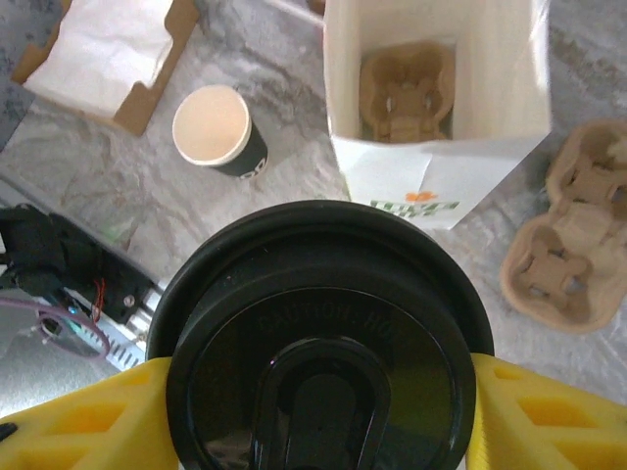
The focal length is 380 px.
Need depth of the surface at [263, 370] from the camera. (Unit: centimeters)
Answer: 8.2 cm
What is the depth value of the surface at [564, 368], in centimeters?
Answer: 39.9 cm
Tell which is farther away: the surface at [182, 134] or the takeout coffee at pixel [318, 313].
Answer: The surface at [182, 134]
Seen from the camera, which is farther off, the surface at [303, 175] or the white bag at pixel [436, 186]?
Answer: The surface at [303, 175]
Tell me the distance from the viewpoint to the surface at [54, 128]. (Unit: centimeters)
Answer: 58.4 cm
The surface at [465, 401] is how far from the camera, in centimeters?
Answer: 8.2 cm
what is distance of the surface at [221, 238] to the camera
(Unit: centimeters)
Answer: 9.0 cm
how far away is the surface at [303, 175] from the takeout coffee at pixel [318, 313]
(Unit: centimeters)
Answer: 42.3 cm
